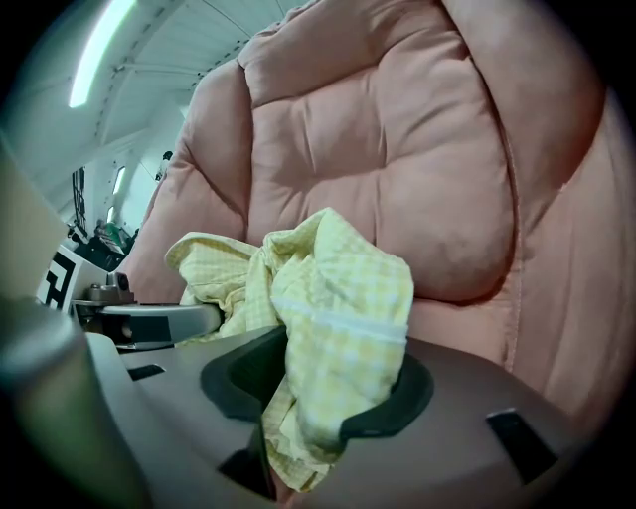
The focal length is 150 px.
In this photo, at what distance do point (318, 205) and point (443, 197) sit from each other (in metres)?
0.135

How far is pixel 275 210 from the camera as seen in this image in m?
0.216

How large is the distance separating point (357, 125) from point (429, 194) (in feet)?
0.355

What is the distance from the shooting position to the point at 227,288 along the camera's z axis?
0.395ft

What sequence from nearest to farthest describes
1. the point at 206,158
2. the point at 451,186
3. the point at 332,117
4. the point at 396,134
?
1. the point at 451,186
2. the point at 396,134
3. the point at 332,117
4. the point at 206,158

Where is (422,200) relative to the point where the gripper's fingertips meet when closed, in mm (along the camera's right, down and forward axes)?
(93, -95, -2)

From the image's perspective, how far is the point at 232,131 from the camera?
0.205 meters

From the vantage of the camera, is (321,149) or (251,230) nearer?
(321,149)

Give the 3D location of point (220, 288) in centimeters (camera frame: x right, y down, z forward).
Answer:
(-8.7, 3.3, 12.0)

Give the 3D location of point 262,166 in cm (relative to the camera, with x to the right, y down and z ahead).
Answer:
(-8.4, -13.4, 21.0)

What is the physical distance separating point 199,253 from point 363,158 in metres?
0.197

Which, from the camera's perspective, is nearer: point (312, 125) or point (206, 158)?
point (312, 125)

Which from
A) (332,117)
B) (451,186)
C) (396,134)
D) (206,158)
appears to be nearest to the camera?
(451,186)

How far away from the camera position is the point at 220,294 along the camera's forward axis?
12.0cm

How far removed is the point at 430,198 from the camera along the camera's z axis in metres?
0.099

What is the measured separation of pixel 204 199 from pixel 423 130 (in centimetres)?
31.6

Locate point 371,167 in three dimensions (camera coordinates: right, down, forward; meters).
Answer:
(0.059, -0.092, 0.147)

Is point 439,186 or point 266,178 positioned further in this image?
point 266,178

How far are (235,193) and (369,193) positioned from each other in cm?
22.3

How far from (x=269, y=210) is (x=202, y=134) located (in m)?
0.202

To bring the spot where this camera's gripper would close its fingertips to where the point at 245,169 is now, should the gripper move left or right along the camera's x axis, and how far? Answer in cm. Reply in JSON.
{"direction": "left", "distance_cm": 11.8}

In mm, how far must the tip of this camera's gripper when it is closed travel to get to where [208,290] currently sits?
95

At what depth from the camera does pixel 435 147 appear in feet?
0.283

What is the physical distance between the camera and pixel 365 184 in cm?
15.2

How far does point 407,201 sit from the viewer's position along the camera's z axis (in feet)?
0.376

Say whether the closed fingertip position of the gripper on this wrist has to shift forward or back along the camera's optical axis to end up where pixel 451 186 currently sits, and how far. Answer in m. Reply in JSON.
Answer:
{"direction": "back", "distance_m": 0.022}

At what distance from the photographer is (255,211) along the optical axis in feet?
0.764
